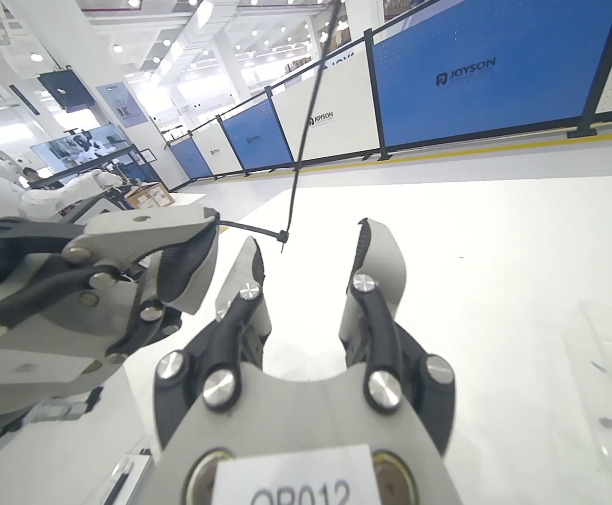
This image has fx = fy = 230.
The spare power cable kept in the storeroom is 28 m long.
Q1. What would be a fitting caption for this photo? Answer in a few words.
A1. Robot grippers at work in a bright facility

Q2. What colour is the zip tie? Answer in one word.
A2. Black

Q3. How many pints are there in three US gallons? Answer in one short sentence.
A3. There are 24 US pints in three US gallons.

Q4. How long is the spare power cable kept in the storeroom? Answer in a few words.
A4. 28 m

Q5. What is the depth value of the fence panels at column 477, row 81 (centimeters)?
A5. 164

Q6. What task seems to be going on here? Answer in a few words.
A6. Handling a cable tie with grippers

